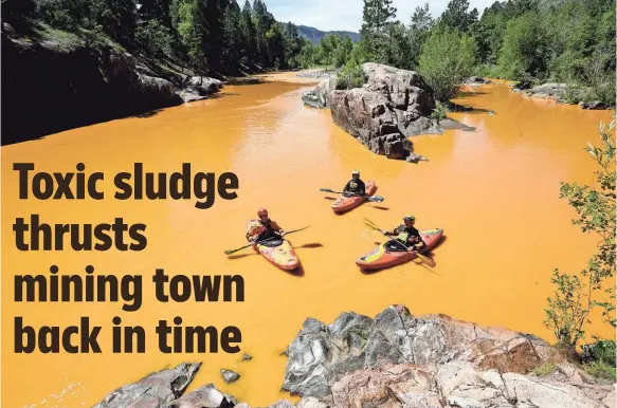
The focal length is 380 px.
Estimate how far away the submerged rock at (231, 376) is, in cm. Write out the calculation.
Opposite edges: (221, 375), (240, 375)
Real span ≈ 32.3 cm
Apparent span = 240 - 221 = 19 px
Distance from the camera = focal length * real span / apparent span = 380 * 32.3 / 19 = 646.0 cm
